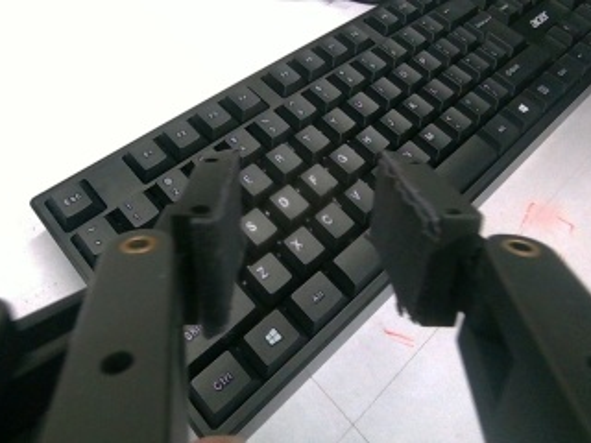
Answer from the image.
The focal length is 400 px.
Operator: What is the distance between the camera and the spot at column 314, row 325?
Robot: ~15 cm
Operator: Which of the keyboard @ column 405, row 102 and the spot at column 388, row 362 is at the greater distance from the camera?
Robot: The keyboard @ column 405, row 102
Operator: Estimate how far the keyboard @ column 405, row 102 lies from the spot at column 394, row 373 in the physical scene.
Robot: ~14 cm
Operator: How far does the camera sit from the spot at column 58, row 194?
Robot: ~16 cm
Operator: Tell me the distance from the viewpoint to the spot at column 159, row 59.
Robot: ~24 cm
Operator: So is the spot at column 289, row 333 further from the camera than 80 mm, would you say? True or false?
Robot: True
